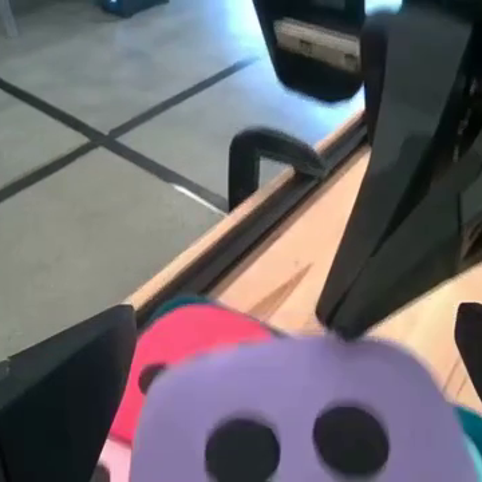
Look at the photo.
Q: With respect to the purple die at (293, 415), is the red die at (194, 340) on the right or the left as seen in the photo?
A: left
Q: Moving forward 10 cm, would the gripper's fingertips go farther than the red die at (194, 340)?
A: yes
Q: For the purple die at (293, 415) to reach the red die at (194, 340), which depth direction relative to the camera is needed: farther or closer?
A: farther
